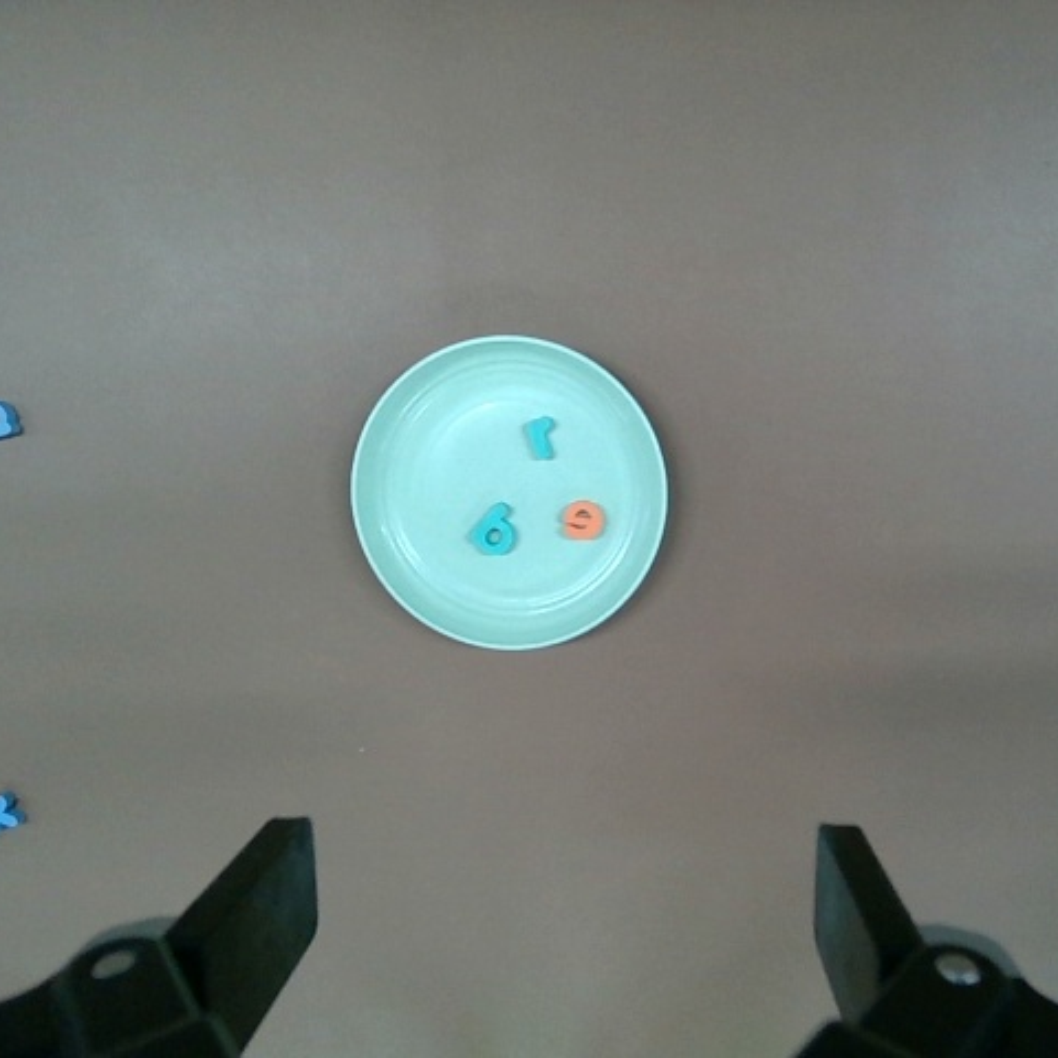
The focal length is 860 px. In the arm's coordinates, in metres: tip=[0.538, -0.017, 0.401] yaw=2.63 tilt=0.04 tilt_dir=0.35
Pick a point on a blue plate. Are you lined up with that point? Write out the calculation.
Blue plate: at (503, 430)
Spot straight below the gripper: (621, 536)
Error right in the picture: about -0.075 m
Error up in the picture: about 0.069 m
Picture right, in the arm's axes = (cos(yaw), sin(yaw)) = (cos(2.63), sin(2.63)) = (-0.872, 0.490)
Picture up, in the arm's axes = (-sin(yaw), cos(yaw)) = (-0.490, -0.872)
Move = error right * picture right + error up * picture up = -0.075 * (-0.872, 0.490) + 0.069 * (-0.490, -0.872) = (0.032, -0.097) m
Target = tip + move = (0.538, -0.017) + (0.032, -0.097) = (0.570, -0.114) m
Length of the move = sqrt(0.032^2 + (-0.097)^2) = 0.102 m
Lined up (within 0.02 m)? 0.102 >= 0.02, so no
